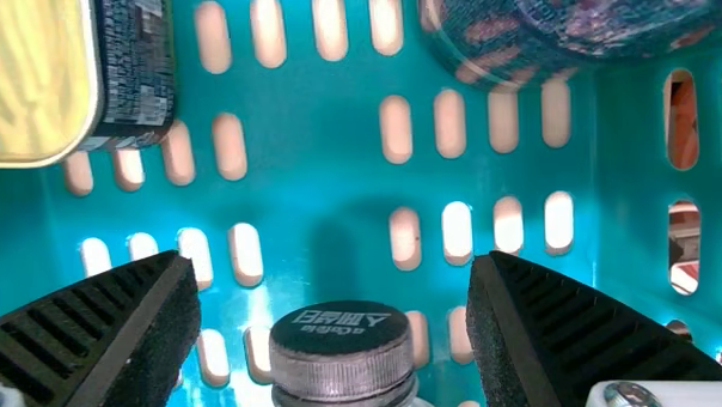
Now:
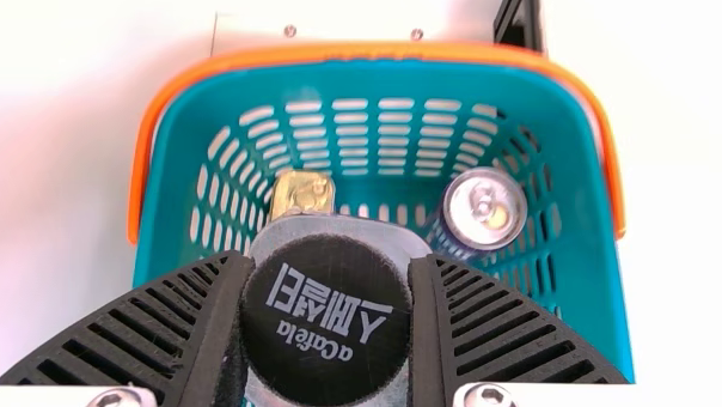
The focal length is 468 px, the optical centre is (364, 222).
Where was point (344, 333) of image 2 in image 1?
moved
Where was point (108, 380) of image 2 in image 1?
on the gripper
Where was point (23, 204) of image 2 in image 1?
out of view
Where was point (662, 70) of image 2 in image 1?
out of view
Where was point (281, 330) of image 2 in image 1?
moved
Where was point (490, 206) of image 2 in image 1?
out of view
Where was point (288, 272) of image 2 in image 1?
moved
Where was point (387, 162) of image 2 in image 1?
out of view
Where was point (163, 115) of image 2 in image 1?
out of view
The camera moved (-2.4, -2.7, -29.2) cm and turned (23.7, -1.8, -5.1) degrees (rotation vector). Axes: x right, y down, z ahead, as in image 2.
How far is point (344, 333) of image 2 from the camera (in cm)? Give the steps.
In image 1: it moved, so can't triangulate
Estimated depth ≈ 10.2 cm
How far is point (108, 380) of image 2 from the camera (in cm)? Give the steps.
In image 1: it moves with the camera, so can't triangulate
Estimated depth ≈ 7.7 cm
